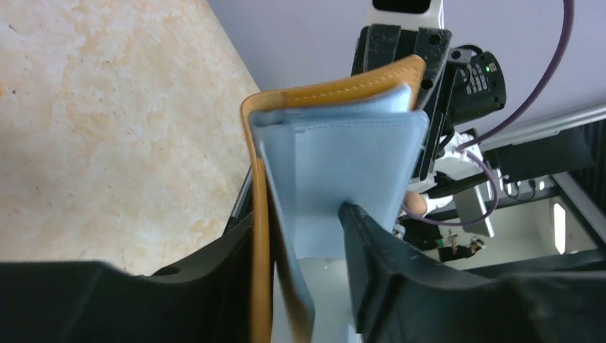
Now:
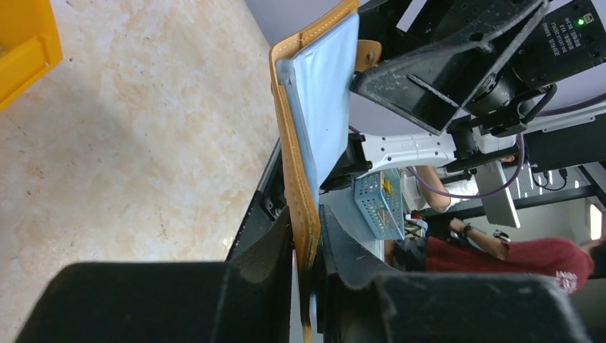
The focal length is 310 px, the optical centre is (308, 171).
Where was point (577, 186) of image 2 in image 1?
[541, 187]
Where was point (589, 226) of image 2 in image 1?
[553, 224]
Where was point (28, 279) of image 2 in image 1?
out of view
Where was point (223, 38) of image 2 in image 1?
[193, 56]
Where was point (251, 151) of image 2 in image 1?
[225, 175]
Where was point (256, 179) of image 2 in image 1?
[230, 205]
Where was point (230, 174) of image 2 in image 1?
[201, 202]
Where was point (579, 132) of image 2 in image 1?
[545, 144]
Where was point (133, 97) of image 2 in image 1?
[91, 128]
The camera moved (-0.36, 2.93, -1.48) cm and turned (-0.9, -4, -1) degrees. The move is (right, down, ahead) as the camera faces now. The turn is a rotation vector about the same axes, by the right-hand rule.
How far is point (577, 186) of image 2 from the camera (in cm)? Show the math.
Same point in image 1: (541, 187)
Lens distortion: small
With the camera's turn undone = (541, 187) rotated by (0.9, 4, 1) degrees = (576, 187)
Parallax in x = 576 - 577 = -1 px, too small to triangulate
Depth by eye: about 404.6 cm
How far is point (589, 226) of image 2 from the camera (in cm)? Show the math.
Same point in image 1: (553, 224)
Lens distortion: small
With the camera's turn undone = (553, 224) rotated by (0.9, 4, 1) degrees = (589, 227)
Parallax in y = 227 - 226 = 1 px, too small to triangulate
Depth by eye: about 388.1 cm
